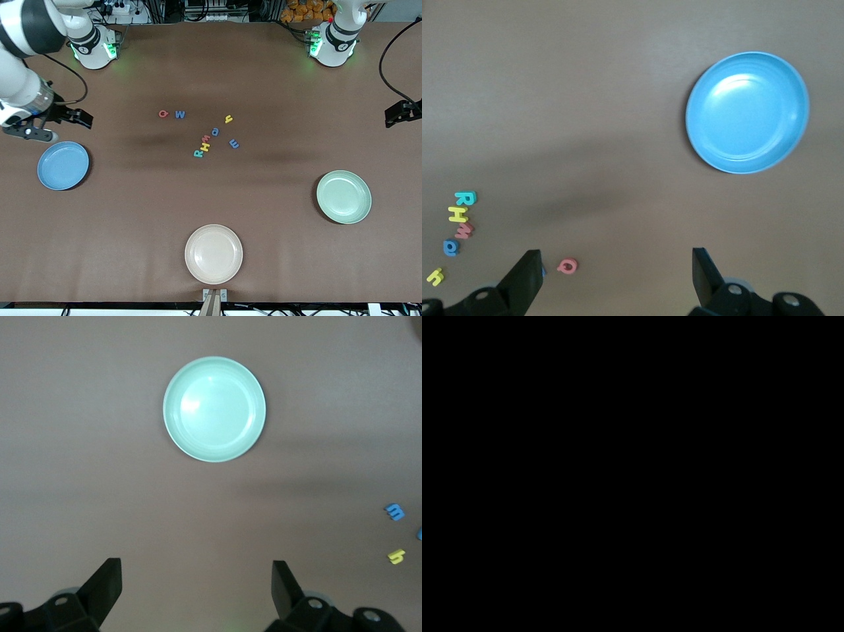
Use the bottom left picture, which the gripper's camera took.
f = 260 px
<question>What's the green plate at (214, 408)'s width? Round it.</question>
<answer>about 8 inches</answer>
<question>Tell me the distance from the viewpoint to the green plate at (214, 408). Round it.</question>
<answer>about 20 inches</answer>
